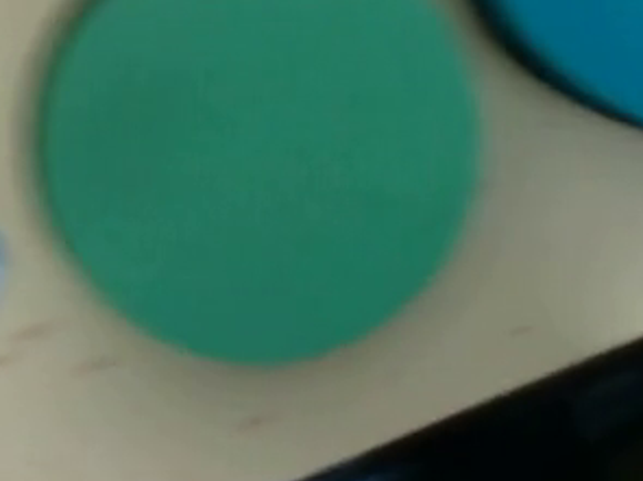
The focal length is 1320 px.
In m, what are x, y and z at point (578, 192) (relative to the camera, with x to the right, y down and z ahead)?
(0.022, -0.004, 0.111)

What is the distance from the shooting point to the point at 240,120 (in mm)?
99

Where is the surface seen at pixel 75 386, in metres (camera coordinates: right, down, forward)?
(-0.020, 0.012, 0.110)

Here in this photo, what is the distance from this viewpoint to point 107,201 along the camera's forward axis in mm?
99

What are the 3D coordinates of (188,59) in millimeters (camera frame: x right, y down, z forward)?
(-10, -13, 98)

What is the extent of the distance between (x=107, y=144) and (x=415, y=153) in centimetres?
2.3

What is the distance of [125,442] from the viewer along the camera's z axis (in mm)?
111

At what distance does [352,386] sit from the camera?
0.112 meters

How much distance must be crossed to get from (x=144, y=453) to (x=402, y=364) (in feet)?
0.075

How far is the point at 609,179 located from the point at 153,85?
0.128ft

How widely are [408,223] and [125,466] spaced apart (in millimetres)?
32

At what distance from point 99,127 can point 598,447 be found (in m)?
0.057

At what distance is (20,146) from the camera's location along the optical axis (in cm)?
10.5

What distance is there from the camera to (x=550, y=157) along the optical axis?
0.360 ft

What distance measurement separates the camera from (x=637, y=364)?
122mm

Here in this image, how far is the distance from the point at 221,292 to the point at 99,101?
0.017m

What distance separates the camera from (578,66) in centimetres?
10.2

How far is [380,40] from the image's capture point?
0.099m
